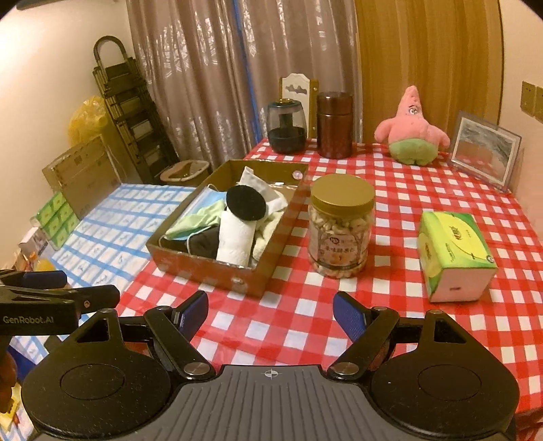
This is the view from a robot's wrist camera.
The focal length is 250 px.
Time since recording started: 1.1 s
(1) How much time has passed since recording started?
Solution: 1.1 s
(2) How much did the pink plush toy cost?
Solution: Can't tell from the photo.
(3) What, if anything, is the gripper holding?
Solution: The gripper does not appear to be holding anything.
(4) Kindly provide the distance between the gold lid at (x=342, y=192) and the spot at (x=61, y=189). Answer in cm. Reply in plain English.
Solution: 151.9 centimeters
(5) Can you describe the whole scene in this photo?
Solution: A table with a red and white checked cloth holds an open brown box of mixed items, a jar with a gold lid, dark containers, a pink plush toy and a green and cream box. Curtains hang behind it, and a blue and white checked surface is on the left. Black gripper parts are visible in the foreground.
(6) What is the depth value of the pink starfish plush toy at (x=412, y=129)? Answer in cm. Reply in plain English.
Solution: 56.8 centimeters.
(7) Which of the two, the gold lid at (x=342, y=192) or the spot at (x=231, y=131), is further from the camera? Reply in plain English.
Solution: The farther one is the spot at (x=231, y=131).
